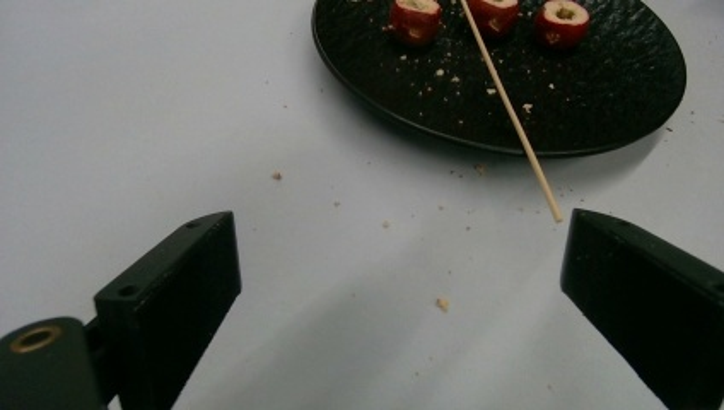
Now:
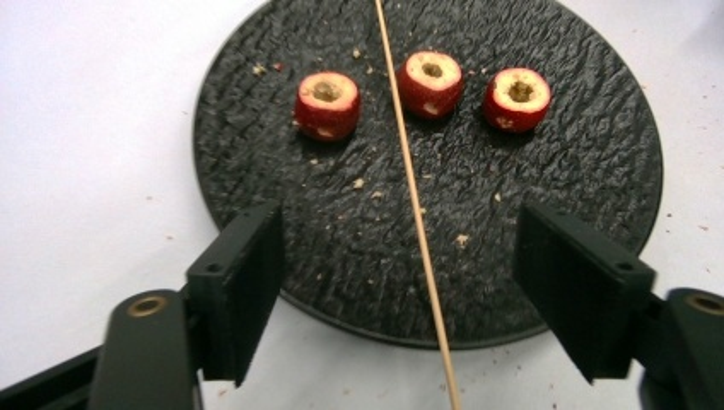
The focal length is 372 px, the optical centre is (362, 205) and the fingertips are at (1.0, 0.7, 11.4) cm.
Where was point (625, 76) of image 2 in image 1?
[646, 12]
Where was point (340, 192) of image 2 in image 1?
[427, 77]
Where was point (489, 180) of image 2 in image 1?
[543, 76]
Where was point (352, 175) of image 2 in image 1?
[435, 67]
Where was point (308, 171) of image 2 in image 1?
[399, 63]
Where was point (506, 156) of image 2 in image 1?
[554, 63]
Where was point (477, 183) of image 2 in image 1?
[533, 78]
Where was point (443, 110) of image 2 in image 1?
[503, 28]
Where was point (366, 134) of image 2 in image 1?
[441, 45]
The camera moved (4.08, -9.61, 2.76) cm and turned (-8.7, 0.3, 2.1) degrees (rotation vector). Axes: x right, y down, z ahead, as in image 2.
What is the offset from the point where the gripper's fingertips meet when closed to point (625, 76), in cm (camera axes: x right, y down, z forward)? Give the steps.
Match in image 1: (646, 12)
Lens distortion: small
Without the rotation = (646, 12) rotated by (8.7, -0.3, -2.1) degrees = (662, -77)
Disparity in y = -77 − 76 = -153 px
Pixels from centre = -77 − 205 = -282 px
Depth = (focal length × move down − pixels from centre × move ahead) / disparity = (372 × (-9.61) − (-282) × 2.76) / (-153) = (-3574.92 − (-778.32)) / (-153) = -2796.6 / (-153) = 18.3 cm
Right of the camera ≈ 13.1 cm
Down from the camera ≈ -6.4 cm
From the fingertips = (right, down, depth) − fingertips = (13.1, -6.4, 18.3) − (1.0, 0.7, 11.4) = (12.1, -7.1, 6.9) cm
Would the fingertips close on that exact spot? no
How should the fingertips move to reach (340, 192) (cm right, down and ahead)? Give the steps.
Match in image 1: (427, 77)
Lens distortion: small
Without the rotation = (427, 77) rotated by (8.7, -0.3, -2.1) degrees = (423, 7)
Disparity in y = 7 − 192 = -185 px
Pixels from centre = 7 − 205 = -198 px
Depth = (focal length × move down − pixels from centre × move ahead) / disparity = (372 × (-9.61) − (-198) × 2.76) / (-185) = (-3574.92 − (-546.48)) / (-185) = -3028.44 / (-185) = 16.4 cm
Right of the camera = (x − centre x) × depth / focal length = (340 − 362) × 16.4 / 372 = -1.0 cm
Down from the camera = (y − centre y) × depth / focal length = (192 − 205) × 16.4 / 372 = -0.6 cm
From the fingertips = (right, down, depth) − fingertips = (-1.0, -0.6, 16.4) − (1.0, 0.7, 11.4) = (-2.0, -1.3, 5.0) cm
Would the fingertips close on that exact spot? no
